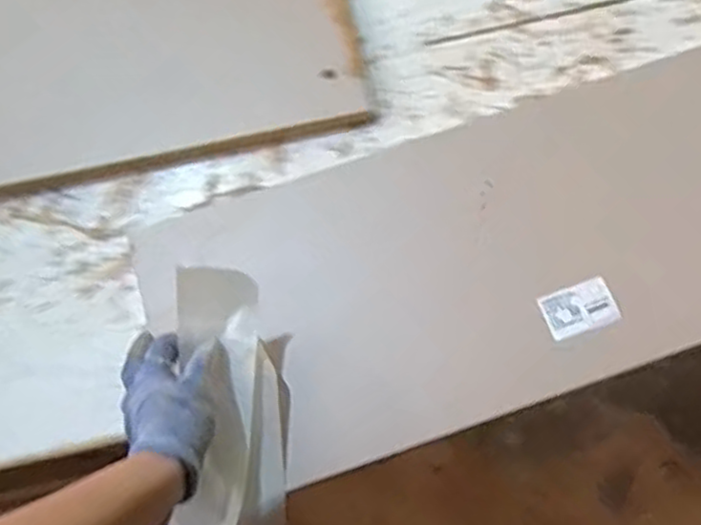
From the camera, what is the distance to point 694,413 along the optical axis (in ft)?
4.059

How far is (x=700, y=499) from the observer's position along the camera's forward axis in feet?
3.964

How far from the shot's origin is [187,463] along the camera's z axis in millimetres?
503

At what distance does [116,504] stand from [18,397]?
0.212 meters

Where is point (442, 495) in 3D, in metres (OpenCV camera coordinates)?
(0.160, 0.405, 1.264)

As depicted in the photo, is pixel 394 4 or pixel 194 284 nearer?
pixel 194 284

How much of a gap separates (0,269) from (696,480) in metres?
1.109

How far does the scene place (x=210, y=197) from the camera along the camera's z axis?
680mm

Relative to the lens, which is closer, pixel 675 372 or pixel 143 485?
pixel 143 485

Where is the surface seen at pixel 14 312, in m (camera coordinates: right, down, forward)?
(-0.292, 0.045, 0.672)

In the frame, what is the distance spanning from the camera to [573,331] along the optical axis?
586 millimetres

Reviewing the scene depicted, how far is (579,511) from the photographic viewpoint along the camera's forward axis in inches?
49.39

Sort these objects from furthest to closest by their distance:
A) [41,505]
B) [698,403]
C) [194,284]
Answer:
[698,403]
[194,284]
[41,505]

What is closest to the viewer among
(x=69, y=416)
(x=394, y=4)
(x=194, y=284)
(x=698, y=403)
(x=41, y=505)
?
(x=41, y=505)

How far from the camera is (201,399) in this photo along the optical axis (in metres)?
0.524

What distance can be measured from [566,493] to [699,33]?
2.791 ft

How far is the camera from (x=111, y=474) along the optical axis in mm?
488

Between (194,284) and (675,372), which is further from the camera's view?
(675,372)

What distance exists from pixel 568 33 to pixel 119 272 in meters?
0.476

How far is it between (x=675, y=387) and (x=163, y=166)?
3.190ft

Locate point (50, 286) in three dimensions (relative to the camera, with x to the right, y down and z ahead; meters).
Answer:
(-0.265, 0.022, 0.679)

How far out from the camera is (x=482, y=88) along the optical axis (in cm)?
70.6

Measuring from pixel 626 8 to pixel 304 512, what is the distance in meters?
0.910
